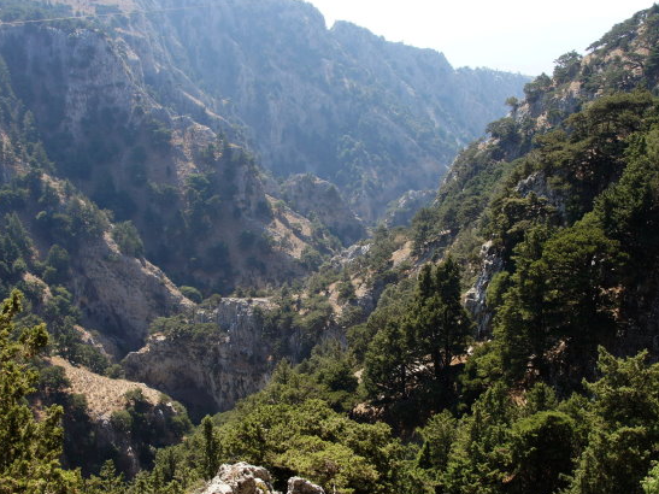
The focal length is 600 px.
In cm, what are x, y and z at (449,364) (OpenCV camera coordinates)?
(1060, 1040, 5219)

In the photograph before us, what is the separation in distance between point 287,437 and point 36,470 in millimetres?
15621

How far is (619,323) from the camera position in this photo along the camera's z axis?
4207 centimetres

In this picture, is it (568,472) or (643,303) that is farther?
(643,303)

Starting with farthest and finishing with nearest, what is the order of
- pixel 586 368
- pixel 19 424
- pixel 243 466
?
pixel 586 368
pixel 243 466
pixel 19 424

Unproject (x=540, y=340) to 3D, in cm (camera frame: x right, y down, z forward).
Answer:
(1466, 655, 4144)

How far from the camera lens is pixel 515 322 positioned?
42.2 metres

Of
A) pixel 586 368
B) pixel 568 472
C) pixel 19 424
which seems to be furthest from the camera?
pixel 586 368

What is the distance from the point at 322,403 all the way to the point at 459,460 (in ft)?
32.1

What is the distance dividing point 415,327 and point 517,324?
35.3 ft

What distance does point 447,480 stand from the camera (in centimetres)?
2804

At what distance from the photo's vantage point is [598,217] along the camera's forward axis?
43408 mm

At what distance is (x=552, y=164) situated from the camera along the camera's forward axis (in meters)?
58.4

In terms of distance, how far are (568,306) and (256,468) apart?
28.3 meters

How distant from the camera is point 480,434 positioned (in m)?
29.7

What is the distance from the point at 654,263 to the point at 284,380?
3788 centimetres

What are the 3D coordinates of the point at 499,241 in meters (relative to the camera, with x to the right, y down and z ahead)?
(16.30, -0.42, 57.88)

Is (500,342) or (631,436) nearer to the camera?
(631,436)

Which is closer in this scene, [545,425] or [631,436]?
[631,436]

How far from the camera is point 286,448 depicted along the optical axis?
1059 inches

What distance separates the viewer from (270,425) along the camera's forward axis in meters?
31.1

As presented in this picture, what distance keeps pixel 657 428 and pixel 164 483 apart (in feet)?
151

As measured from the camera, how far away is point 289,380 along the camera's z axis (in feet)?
193
